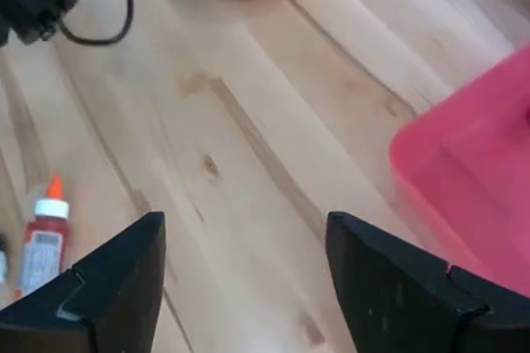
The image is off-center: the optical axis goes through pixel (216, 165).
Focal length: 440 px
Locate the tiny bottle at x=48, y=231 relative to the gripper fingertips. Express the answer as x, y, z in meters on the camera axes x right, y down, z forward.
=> (-0.143, 0.037, 0.239)
